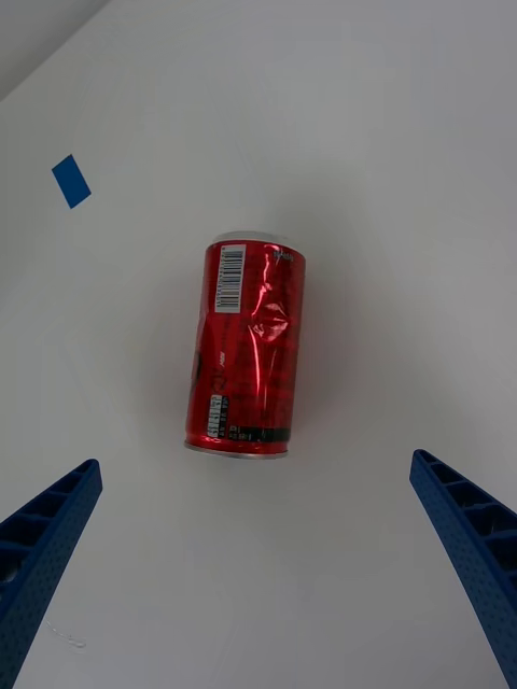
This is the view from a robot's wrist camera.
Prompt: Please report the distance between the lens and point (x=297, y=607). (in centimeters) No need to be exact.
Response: ~22 cm

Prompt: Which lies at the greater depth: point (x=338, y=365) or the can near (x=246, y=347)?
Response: point (x=338, y=365)

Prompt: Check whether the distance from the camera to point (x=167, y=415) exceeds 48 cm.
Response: nope

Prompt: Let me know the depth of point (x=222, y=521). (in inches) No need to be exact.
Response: ~9 in

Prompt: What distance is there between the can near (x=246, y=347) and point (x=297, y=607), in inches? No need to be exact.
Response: ~6 in

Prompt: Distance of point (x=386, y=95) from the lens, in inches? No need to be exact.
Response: ~9 in

